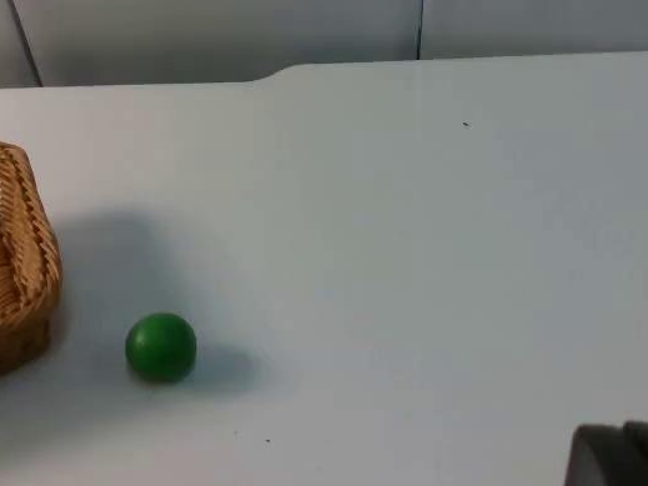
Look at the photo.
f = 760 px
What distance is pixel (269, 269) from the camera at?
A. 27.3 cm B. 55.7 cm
B
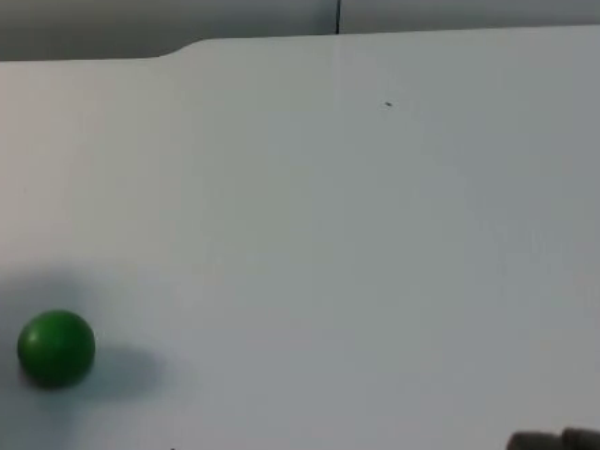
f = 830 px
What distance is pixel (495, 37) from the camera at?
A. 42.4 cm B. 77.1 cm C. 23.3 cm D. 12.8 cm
B
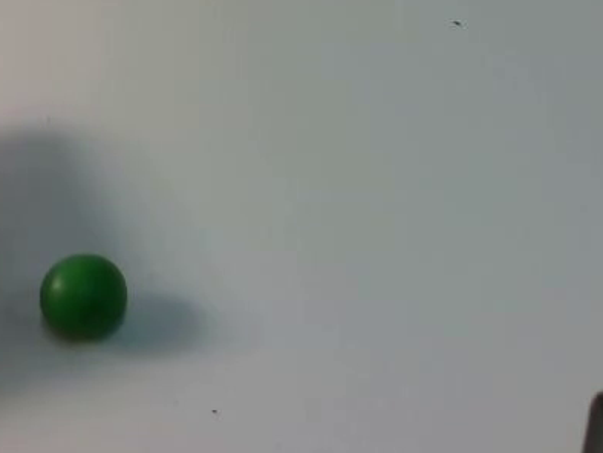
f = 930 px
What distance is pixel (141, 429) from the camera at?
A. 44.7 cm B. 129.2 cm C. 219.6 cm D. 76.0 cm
A
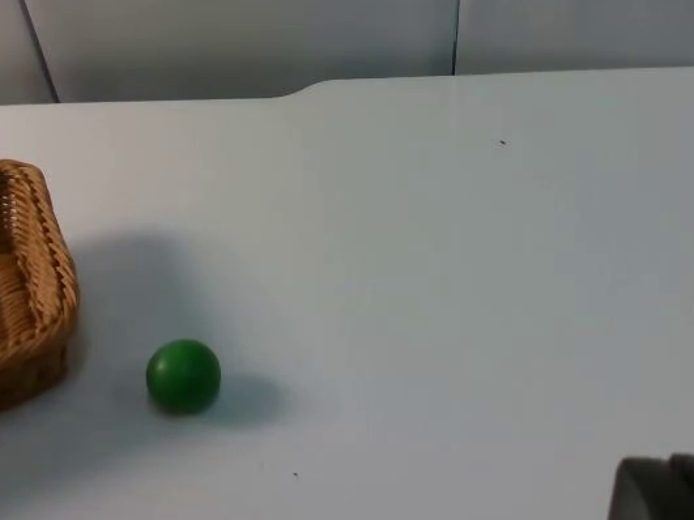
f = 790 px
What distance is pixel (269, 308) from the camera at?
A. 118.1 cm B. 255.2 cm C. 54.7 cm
C
